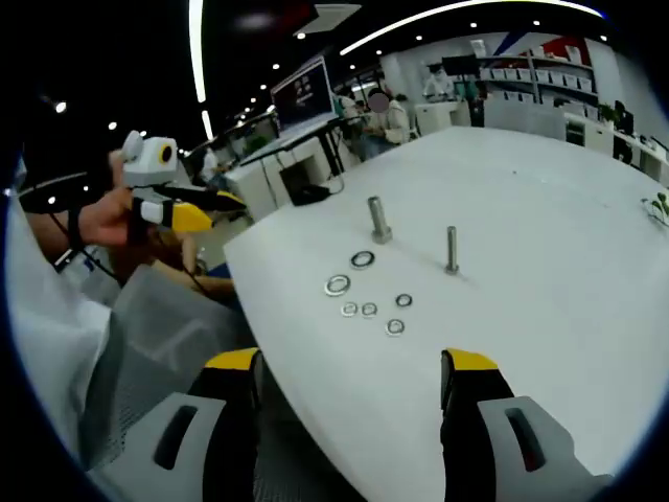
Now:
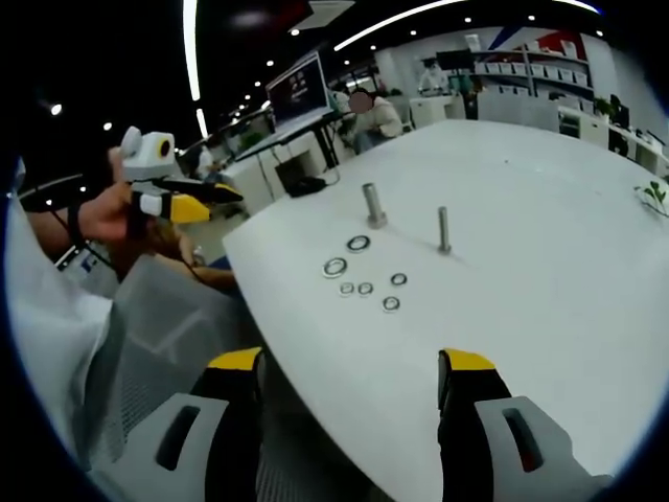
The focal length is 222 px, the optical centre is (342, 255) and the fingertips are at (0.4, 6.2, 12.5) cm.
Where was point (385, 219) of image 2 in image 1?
[390, 234]
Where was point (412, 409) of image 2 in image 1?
[414, 418]
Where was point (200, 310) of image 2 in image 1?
[199, 318]
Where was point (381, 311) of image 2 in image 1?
[385, 334]
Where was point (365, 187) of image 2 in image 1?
[370, 201]
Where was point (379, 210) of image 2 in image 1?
[385, 225]
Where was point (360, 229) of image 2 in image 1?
[364, 244]
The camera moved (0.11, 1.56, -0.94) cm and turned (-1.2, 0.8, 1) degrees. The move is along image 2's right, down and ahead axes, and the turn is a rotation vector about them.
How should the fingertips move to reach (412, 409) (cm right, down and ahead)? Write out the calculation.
Same point in image 1: (414, 418)
Lens distortion: too large to triangulate
Depth ~ 13.7 cm
Right of the camera ~ 5.5 cm
Down from the camera ~ 12.0 cm
Offset = (right, down, depth) - fingertips = (5.5, 12.0, 13.7) - (0.4, 6.2, 12.5) = (5.1, 5.8, 1.2) cm
Between the fingers? no
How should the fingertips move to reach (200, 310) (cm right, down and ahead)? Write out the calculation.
Same point in image 1: (199, 318)
Lens distortion: too large to triangulate
Depth ~ 26.4 cm
Right of the camera ~ -20.3 cm
Down from the camera ~ 7.8 cm
Offset = (right, down, depth) - fingertips = (-20.3, 7.8, 26.4) - (0.4, 6.2, 12.5) = (-20.7, 1.6, 13.9) cm
Between the fingers? no
